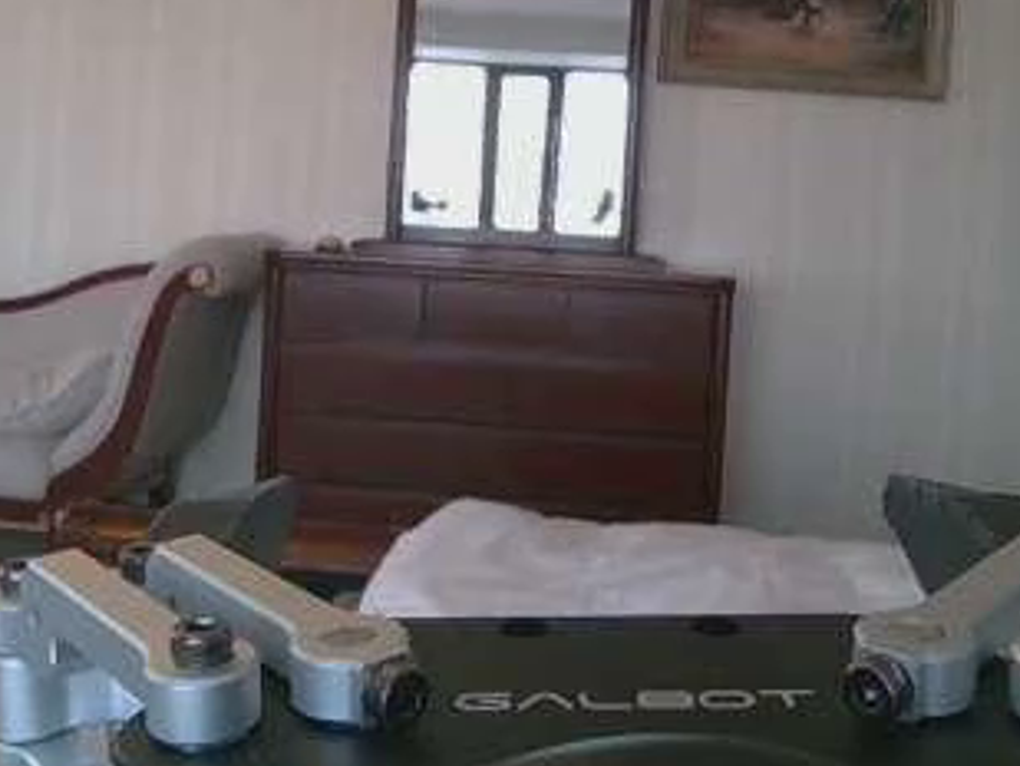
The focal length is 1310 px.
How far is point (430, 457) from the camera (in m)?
3.193
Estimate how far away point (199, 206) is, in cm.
369.2
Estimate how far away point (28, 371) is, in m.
3.153
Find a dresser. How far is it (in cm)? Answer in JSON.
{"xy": [552, 384], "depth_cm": 318.4}
